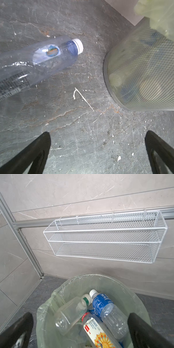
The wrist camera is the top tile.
Could you estimate how far point column 109, row 146 is from the camera?
Answer:
23.8 centimetres
Say which is nearer to the lens: point column 103, row 70 or point column 29, row 132.
Answer:
Point column 29, row 132
How far does the camera sit from point column 140, row 54?
Answer:
18.0 centimetres
